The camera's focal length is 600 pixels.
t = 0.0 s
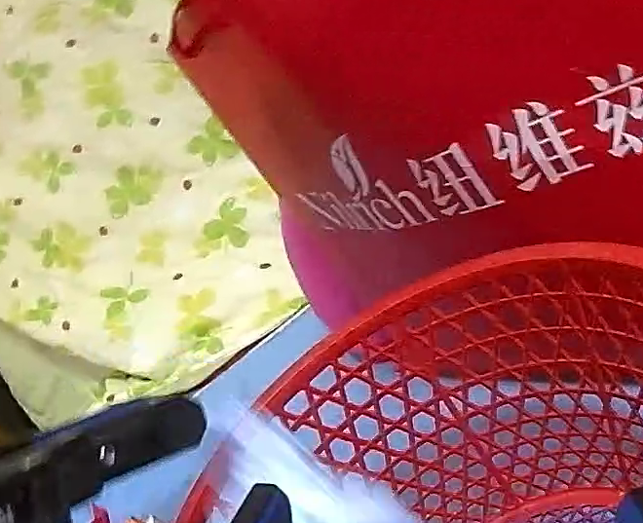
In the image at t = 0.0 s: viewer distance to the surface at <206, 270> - 107.2 centimetres
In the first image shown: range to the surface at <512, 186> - 25.3 centimetres
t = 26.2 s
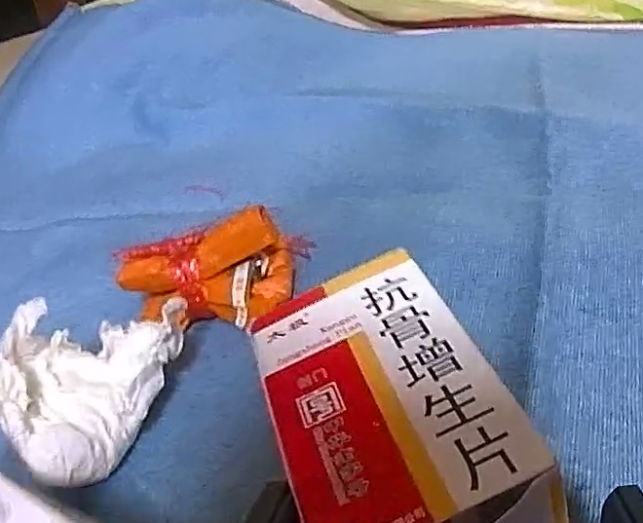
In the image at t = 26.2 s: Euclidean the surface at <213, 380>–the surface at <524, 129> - 19.9 centimetres
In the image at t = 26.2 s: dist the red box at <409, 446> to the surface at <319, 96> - 33.7 centimetres
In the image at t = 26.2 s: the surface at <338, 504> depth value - 10.1 centimetres
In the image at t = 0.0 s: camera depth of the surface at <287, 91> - 28.8 centimetres
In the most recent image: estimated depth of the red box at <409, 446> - 10.5 centimetres
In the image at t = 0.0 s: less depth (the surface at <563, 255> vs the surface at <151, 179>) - The surface at <563, 255>
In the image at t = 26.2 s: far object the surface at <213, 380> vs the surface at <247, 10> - The surface at <247, 10>
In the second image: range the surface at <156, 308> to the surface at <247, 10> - 35.8 centimetres
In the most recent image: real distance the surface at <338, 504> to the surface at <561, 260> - 14.0 centimetres
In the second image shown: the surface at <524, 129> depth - 29.3 centimetres
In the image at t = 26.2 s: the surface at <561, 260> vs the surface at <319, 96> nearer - The surface at <561, 260>
